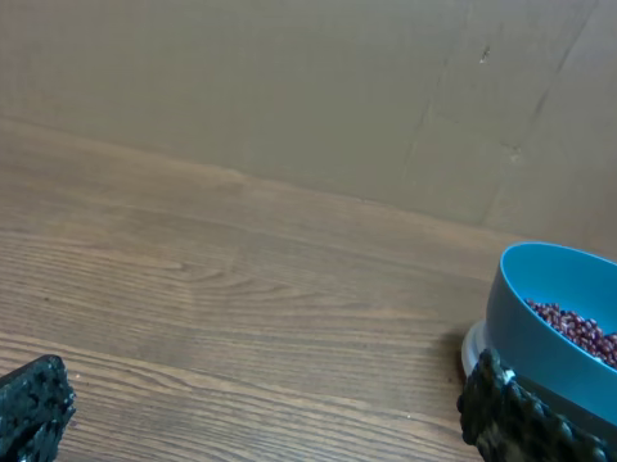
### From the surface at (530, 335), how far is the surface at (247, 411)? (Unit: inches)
Around 7.6in

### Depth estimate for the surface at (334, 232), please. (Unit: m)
Around 0.524m

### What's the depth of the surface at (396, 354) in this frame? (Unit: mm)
Around 363mm

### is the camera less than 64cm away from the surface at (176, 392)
Yes

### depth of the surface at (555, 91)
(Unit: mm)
Around 575mm

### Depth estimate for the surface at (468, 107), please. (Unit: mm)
Around 584mm

